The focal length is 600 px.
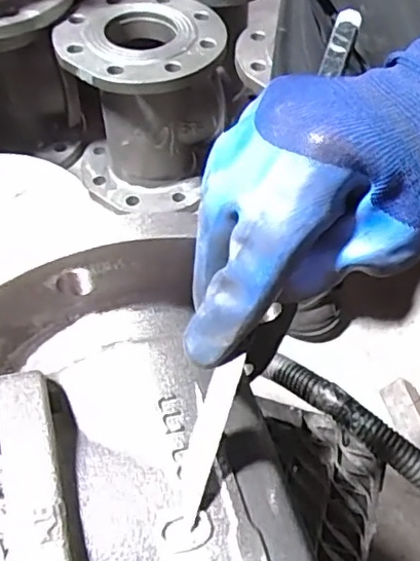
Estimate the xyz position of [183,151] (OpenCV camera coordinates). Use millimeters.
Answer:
(-35, -173, 797)

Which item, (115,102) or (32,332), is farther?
(115,102)

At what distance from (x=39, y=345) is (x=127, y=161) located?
1.737 feet

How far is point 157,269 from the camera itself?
27.5 cm

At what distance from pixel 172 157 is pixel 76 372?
22.06 inches

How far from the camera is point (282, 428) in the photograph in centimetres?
41.4

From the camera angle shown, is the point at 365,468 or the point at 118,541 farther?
the point at 365,468

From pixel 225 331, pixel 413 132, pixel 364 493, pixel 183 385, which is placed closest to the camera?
pixel 413 132

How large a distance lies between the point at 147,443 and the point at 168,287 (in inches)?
2.95

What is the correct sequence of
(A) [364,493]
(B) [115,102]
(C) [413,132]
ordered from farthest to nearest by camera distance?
(B) [115,102] > (A) [364,493] > (C) [413,132]

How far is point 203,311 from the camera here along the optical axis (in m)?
0.236

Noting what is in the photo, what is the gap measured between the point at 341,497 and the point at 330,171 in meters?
0.254

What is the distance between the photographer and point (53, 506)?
215 millimetres

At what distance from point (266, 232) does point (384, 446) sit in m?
0.230

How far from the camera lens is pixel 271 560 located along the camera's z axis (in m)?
0.230

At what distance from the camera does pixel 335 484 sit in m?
0.388

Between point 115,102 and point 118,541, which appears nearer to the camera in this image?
point 118,541

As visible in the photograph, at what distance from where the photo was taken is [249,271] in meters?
0.222

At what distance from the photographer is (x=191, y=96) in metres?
0.725

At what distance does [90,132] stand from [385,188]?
2.644ft

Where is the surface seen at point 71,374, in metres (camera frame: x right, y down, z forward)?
(-0.060, 0.041, 0.273)

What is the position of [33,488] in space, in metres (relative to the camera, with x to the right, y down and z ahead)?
(-0.060, 0.071, 0.219)

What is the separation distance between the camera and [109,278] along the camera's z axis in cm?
27.2
